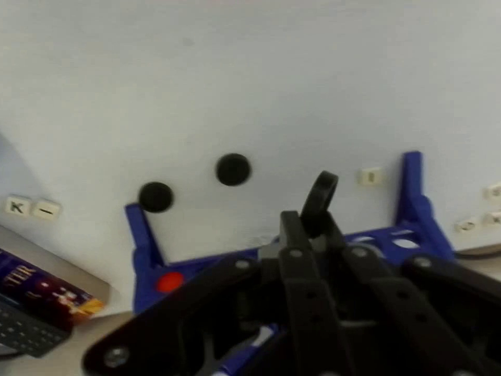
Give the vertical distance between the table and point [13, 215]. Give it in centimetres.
Approx. 0.0cm.
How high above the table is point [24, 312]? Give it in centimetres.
Approx. 4.7cm.
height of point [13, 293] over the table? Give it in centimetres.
Approx. 3.1cm.
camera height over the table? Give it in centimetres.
Approx. 27.5cm.
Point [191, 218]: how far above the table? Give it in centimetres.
Approx. 0.0cm.
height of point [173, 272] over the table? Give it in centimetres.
Approx. 5.1cm.
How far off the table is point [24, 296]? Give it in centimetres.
Approx. 3.1cm.
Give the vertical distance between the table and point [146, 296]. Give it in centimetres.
Approx. 7.4cm.
